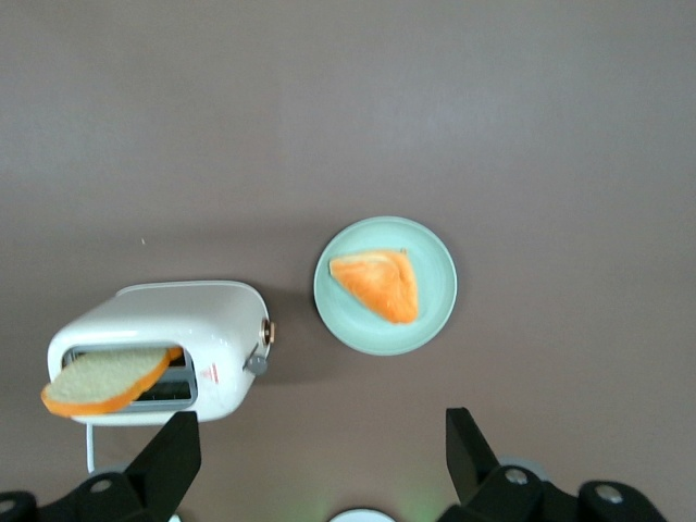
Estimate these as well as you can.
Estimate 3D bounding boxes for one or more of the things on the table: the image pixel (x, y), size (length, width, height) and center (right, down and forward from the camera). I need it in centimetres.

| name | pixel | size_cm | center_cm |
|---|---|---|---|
| light green plate | [361, 330] | [19.8, 19.7, 1.8] | [5.4, 3.8, 60.3] |

